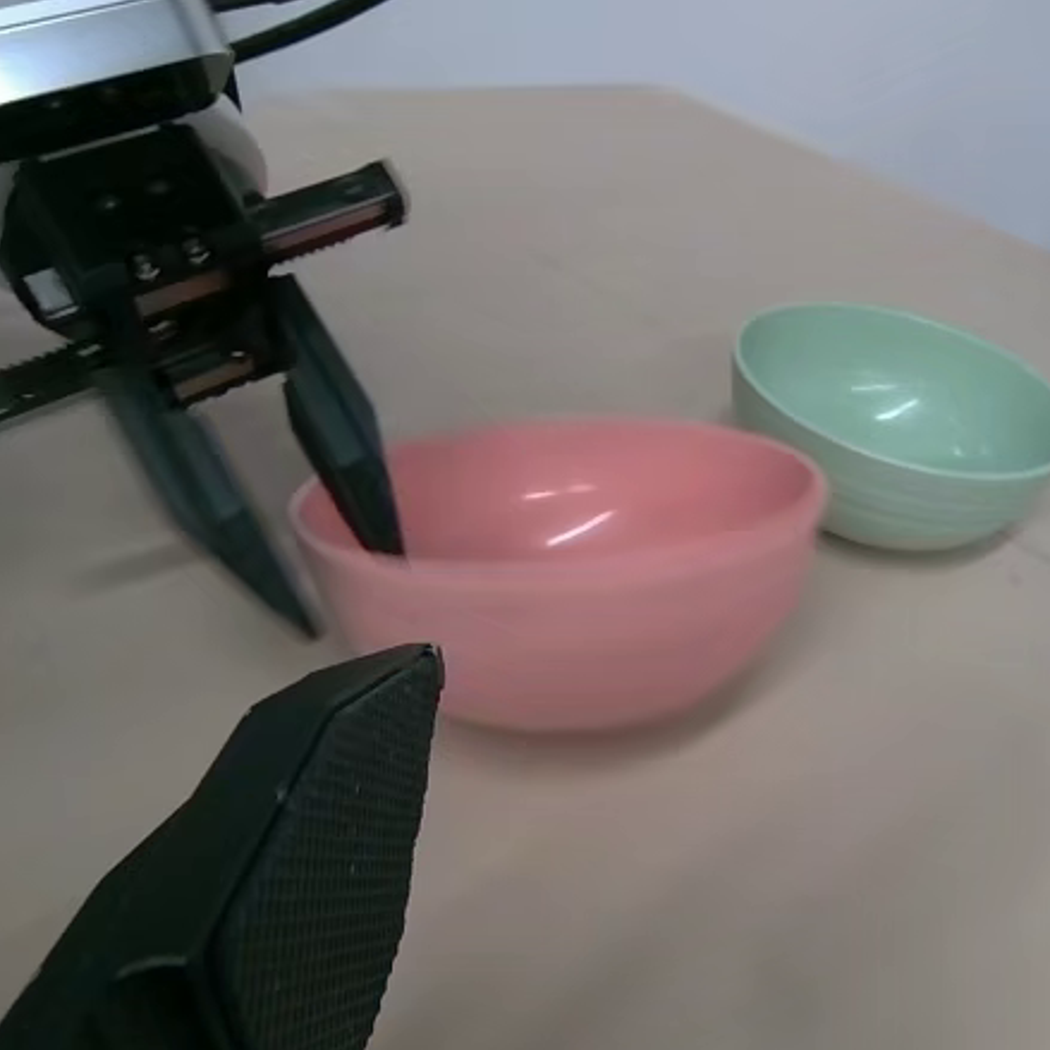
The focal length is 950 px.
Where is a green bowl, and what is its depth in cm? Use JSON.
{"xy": [936, 436], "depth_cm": 39.4}
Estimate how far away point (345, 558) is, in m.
0.20
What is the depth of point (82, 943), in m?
0.06
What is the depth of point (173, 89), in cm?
17.4
